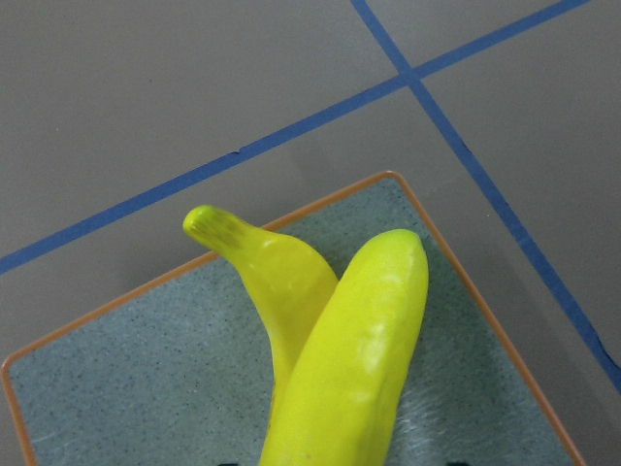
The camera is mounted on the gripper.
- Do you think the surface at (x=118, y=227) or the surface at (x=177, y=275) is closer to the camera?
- the surface at (x=177, y=275)
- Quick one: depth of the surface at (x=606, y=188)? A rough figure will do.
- about 12 inches
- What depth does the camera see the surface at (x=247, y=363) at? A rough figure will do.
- about 9 inches
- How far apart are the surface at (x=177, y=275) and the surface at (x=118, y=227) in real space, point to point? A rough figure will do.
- about 4 inches
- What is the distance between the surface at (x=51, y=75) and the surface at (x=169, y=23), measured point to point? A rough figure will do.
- about 4 inches
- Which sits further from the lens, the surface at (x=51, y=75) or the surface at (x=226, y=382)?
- the surface at (x=51, y=75)
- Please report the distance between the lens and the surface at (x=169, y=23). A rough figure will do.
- about 13 inches
